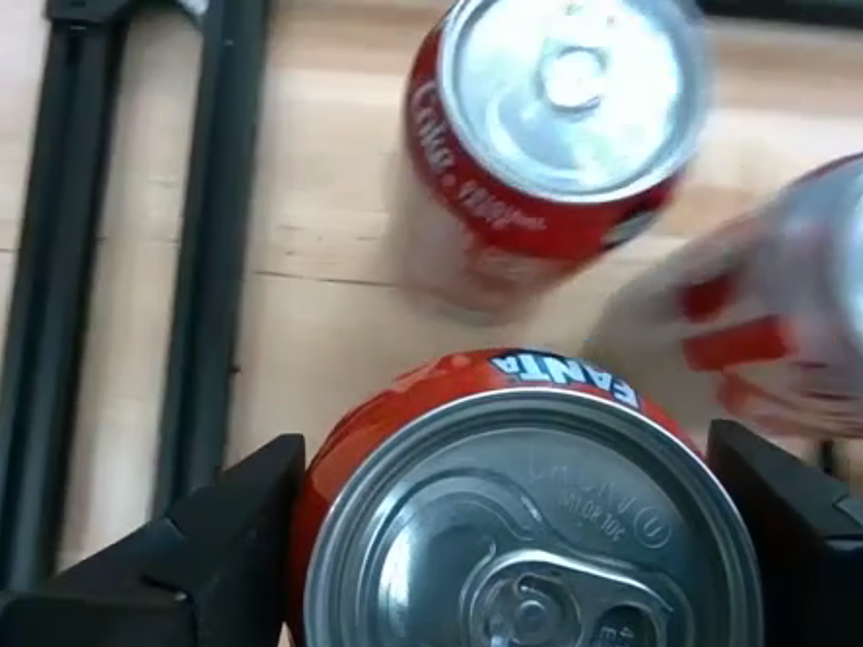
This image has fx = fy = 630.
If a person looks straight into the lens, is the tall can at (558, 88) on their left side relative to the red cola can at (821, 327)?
no
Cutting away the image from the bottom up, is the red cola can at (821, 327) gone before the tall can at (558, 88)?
yes
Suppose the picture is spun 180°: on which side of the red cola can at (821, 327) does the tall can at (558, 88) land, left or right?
right
